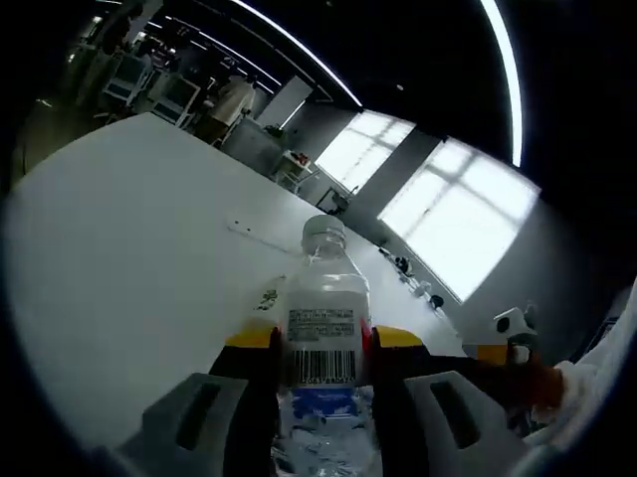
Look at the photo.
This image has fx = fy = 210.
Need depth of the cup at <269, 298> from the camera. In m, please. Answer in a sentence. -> The image puts the cup at <269, 298> at a depth of 0.26 metres.
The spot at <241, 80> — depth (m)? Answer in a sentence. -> Looking through the camera, the spot at <241, 80> is about 1.95 metres away.
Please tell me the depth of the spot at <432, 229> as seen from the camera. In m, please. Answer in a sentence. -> The distance from the camera to the spot at <432, 229> is 2.51 metres.
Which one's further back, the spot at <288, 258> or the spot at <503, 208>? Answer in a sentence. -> In terms of distance to the camera, between the spot at <288, 258> and the spot at <503, 208> the larger belongs to the spot at <503, 208>.
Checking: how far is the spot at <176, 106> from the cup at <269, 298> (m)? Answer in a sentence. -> Going straight from the spot at <176, 106> to the cup at <269, 298> covers 2.57 metres.
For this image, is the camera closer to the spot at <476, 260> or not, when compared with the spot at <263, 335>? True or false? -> false
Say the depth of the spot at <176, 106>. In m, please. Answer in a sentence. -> From the viewpoint of this photo, the spot at <176, 106> is 1.57 metres away.
